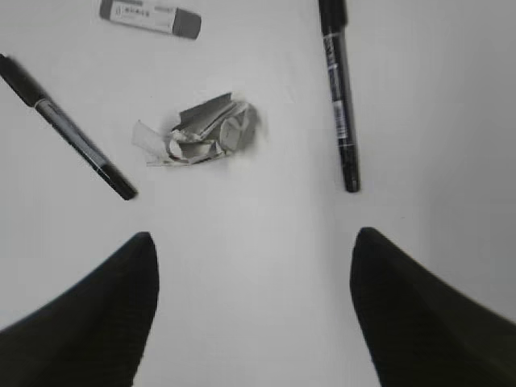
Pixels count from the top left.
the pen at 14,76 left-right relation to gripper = Left.
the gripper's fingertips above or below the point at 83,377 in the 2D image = Above.
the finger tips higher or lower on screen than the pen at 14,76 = Lower.
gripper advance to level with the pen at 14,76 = 0.179 m.
